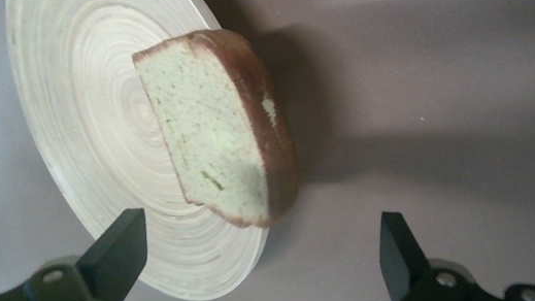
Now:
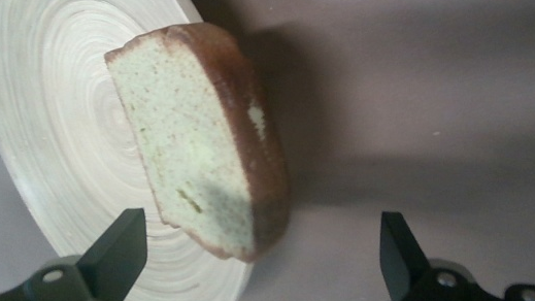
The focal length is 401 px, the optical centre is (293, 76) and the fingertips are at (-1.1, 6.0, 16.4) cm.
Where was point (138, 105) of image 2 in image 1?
[164, 99]
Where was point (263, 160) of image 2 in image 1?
[275, 142]
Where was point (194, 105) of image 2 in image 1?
[216, 98]
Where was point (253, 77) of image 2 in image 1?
[265, 75]
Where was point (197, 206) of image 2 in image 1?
[219, 184]
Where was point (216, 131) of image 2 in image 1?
[236, 120]
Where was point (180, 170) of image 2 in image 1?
[204, 154]
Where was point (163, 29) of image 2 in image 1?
[188, 35]
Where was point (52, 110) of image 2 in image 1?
[81, 105]
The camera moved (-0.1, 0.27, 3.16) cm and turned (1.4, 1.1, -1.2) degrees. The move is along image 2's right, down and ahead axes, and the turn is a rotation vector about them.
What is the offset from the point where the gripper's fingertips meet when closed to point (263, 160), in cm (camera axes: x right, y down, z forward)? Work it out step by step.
Match in image 1: (275, 142)
Lens distortion: small
Corrected for the turn = (275, 142) rotated by (-1.4, -1.1, 1.2) degrees = (266, 152)
Disparity in y = 152 - 160 = -8 px, too small to triangulate
Depth by eye ≈ 15.1 cm
Right of the camera = (x - centre x) * depth / focal length = (263 - 293) * 15.1 / 401 = -1.1 cm
Down from the camera = (y - centre y) * depth / focal length = (160 - 76) * 15.1 / 401 = 3.2 cm
From the fingertips = (right, down, depth) - fingertips = (-1.1, 3.2, 15.1) - (-1.1, 6.0, 16.4) = (0.0, -2.8, -1.3) cm
Between the fingers? no
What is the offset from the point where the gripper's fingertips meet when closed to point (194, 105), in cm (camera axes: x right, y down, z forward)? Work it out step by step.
Match in image 1: (216, 98)
Lens distortion: small, but the shift is too small to rely on once the turn is undone
Depth by eye ≈ 16.2 cm
Right of the camera = (x - centre x) * depth / focal length = (194 - 293) * 16.2 / 401 = -4.0 cm
Down from the camera = (y - centre y) * depth / focal length = (105 - 76) * 16.2 / 401 = 1.2 cm
From the fingertips = (right, down, depth) - fingertips = (-4.0, 1.2, 16.2) - (-1.1, 6.0, 16.4) = (-2.9, -4.8, -0.2) cm
Between the fingers? no
